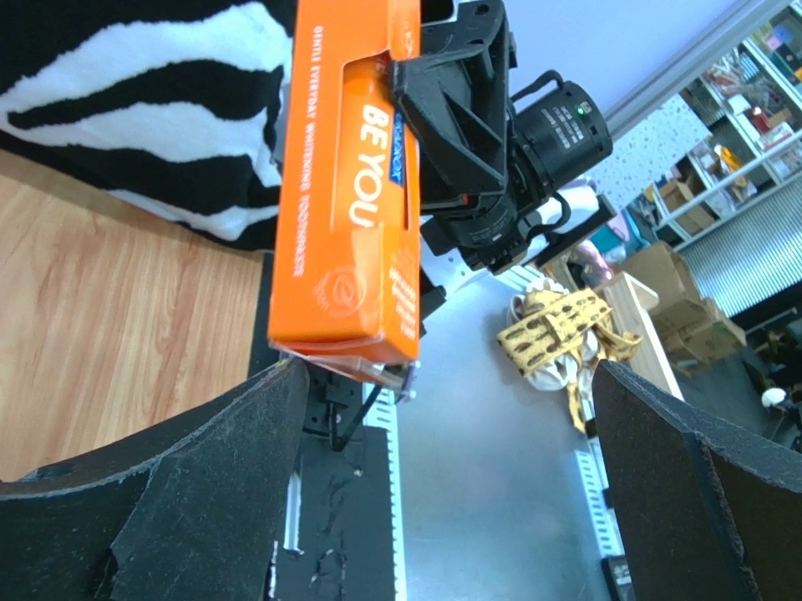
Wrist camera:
If a crop mistakenly cut the part of the zebra-print cloth at (123, 88) out of the photo, which half was removed, left or right? -> left
Gust hitting the zebra-print cloth at (123, 88) on its centre-facing side: would it move left or right in the photo? -> left
